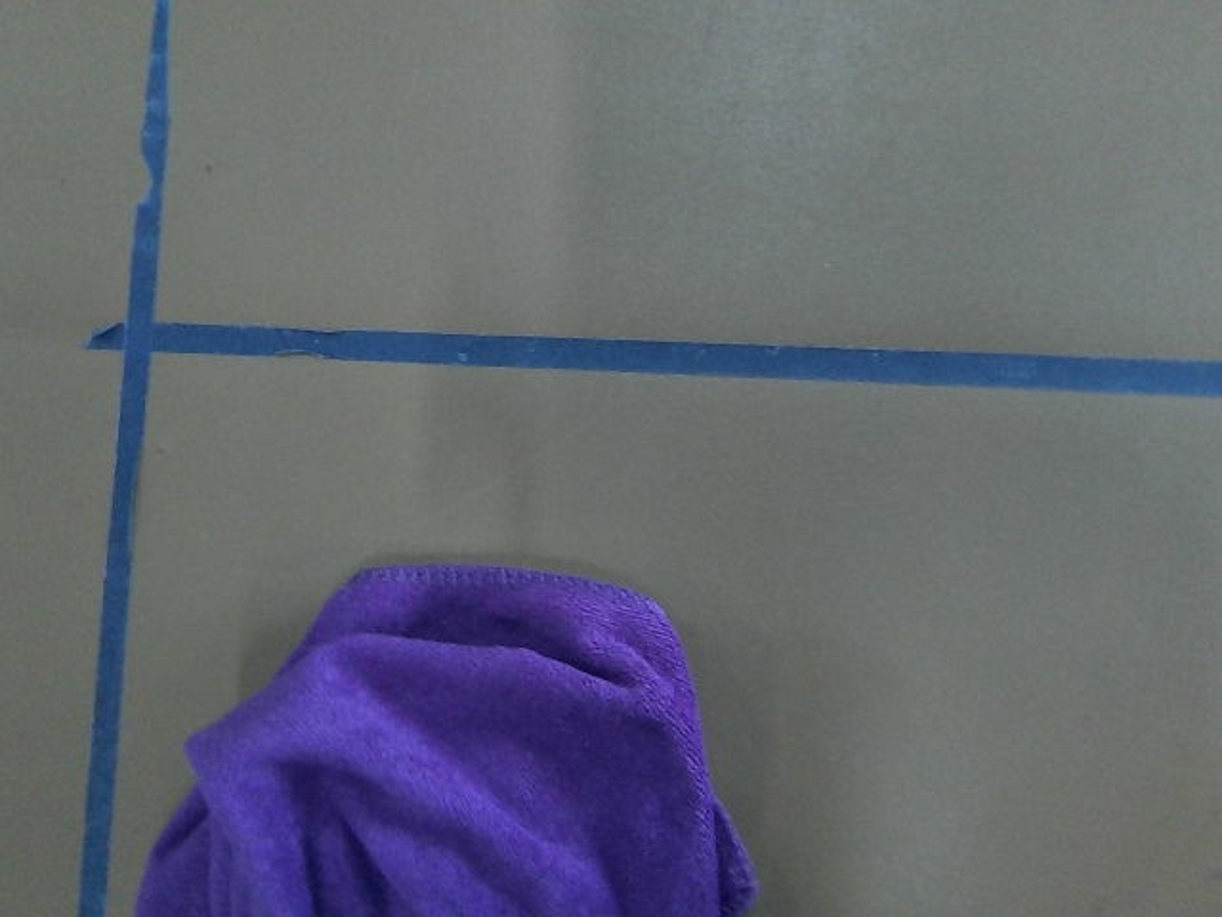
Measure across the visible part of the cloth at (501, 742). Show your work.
Physical size ≈ 13.9 cm
Endpoints: (188, 742), (701, 742)
Size in pixels = 701 − 188 = 513 px
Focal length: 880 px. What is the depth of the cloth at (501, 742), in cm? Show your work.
Depth = focal length × physical size / size in pixels = 880 × 13.9 / 513 = 23.8 cm
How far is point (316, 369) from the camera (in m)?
0.29
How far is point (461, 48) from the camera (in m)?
0.28
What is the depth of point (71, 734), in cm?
29.4
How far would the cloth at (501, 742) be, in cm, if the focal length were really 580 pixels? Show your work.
Depth = focal length × physical size / size in pixels = 580 × 13.9 / 513 = 15.7 cm
